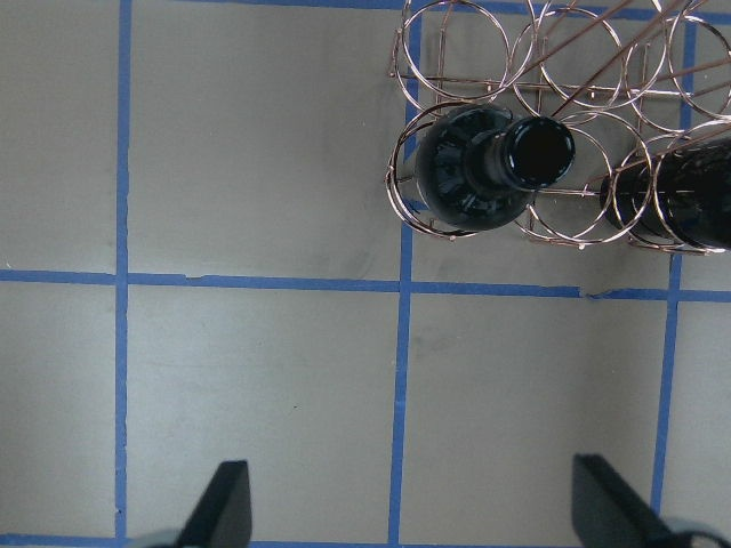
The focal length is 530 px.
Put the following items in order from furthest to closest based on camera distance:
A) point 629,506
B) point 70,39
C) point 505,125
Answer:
point 70,39 → point 505,125 → point 629,506

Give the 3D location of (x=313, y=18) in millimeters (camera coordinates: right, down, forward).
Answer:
(-49, -211, 441)

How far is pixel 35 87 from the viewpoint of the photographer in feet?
1.444

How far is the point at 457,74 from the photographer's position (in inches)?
17.61

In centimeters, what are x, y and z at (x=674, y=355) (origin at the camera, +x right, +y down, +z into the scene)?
(26.9, 7.6, 46.8)

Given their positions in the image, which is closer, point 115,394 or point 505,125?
point 505,125

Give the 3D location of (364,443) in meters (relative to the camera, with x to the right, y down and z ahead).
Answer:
(-0.006, 0.154, 0.469)

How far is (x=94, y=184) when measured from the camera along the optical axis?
44.7 cm

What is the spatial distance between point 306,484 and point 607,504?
1.279 ft

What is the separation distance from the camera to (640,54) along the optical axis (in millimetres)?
448

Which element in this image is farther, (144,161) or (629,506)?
(144,161)

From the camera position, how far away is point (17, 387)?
0.459 metres

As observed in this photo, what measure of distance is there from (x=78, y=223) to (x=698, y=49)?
55.1 cm

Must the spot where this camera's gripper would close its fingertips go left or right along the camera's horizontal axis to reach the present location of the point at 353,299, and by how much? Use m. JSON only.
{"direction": "left", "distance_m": 0.027}

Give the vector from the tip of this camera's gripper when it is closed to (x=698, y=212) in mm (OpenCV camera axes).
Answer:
(186, -95, 157)

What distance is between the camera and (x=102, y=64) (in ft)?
1.443

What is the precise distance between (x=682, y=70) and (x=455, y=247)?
24.7 cm

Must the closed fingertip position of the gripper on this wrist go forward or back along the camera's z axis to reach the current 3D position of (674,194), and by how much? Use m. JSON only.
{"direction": "forward", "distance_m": 0.177}

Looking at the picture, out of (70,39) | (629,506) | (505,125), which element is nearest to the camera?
(629,506)

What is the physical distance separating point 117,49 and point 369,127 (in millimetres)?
220

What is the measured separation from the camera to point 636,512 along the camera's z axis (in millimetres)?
113

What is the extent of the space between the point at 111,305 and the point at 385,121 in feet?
0.931

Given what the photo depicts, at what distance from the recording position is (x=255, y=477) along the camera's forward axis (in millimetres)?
469

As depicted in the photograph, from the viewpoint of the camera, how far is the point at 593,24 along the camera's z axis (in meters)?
0.443

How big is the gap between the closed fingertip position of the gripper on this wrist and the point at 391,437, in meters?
0.322

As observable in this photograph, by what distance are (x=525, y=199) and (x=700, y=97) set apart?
0.278 metres
